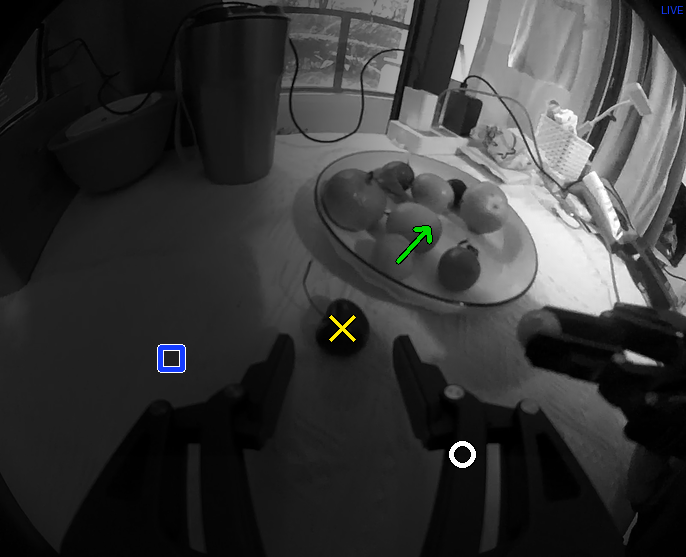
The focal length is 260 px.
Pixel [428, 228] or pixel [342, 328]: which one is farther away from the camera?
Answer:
pixel [428, 228]
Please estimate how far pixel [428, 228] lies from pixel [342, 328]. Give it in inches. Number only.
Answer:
3.4
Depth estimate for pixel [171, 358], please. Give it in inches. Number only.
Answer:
4.3
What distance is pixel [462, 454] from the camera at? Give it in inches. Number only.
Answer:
2.0
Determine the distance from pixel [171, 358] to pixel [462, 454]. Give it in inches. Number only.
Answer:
5.2
